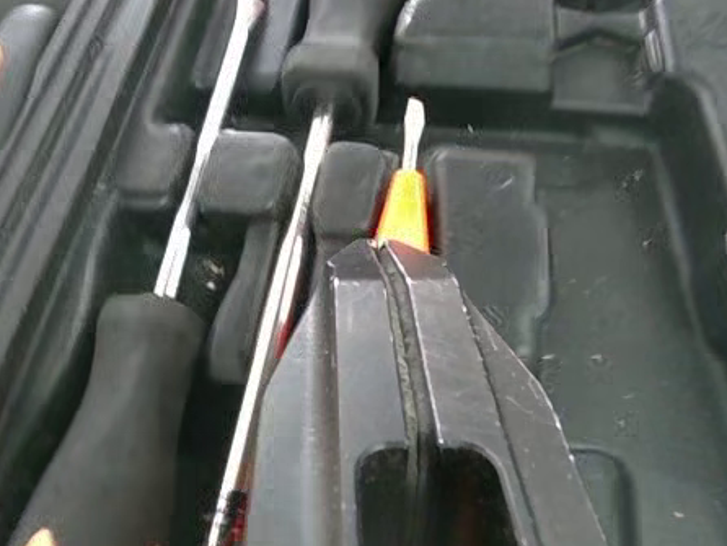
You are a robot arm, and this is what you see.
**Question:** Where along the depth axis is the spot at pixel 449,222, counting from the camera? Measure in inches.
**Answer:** 4.5in.

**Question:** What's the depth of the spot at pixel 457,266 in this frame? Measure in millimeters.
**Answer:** 110mm.

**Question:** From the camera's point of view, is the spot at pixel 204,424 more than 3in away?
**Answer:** Yep.

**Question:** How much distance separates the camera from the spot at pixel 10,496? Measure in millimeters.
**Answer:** 94mm.

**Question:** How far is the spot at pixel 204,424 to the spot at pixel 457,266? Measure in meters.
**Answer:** 0.050m.

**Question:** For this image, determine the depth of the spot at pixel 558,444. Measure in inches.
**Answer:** 2.5in.

